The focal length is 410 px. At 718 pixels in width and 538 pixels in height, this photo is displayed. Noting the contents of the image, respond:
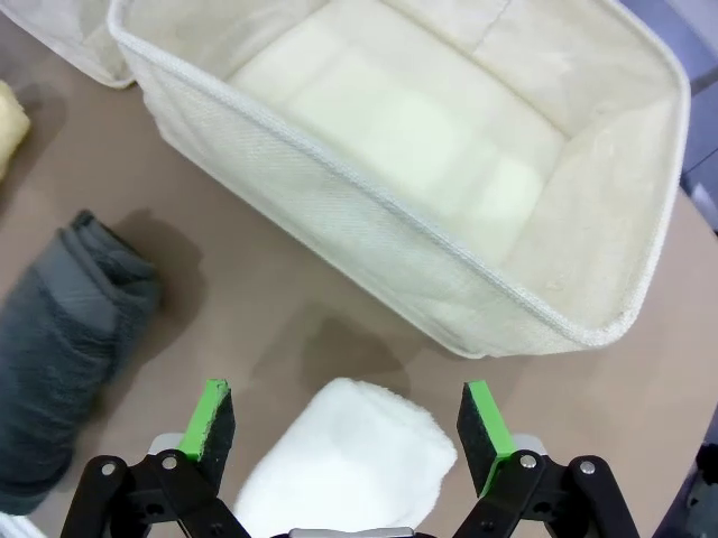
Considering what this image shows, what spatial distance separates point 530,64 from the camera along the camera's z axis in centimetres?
26.7

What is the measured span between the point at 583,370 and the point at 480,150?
18.1cm

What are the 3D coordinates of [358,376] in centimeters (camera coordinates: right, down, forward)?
(-0.1, 6.2, 24.8)

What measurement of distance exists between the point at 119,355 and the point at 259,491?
0.336 feet

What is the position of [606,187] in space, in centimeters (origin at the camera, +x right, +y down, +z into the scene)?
(15.0, -5.4, 21.3)

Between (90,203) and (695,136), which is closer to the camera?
(90,203)

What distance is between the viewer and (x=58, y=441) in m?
0.176

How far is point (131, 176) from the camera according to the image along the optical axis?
24.2 cm

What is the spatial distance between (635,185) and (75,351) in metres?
0.310

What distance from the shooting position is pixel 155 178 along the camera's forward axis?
0.800 feet

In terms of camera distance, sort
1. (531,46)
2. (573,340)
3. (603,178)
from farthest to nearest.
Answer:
1. (531,46)
2. (603,178)
3. (573,340)

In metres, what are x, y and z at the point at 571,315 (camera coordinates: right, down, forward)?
(0.102, 0.019, 0.180)

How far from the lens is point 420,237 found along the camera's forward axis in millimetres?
150

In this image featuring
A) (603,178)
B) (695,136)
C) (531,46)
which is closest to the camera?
(603,178)

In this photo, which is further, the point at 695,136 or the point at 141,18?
the point at 695,136

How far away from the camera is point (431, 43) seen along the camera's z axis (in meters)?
0.285

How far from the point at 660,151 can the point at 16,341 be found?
1.182 ft

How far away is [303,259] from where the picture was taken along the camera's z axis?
0.252 meters

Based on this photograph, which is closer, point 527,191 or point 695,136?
point 527,191

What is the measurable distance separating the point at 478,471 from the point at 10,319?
22.4 centimetres

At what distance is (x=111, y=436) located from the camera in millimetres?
222

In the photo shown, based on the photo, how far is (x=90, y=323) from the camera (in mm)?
169

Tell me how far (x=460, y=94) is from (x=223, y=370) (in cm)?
25.7
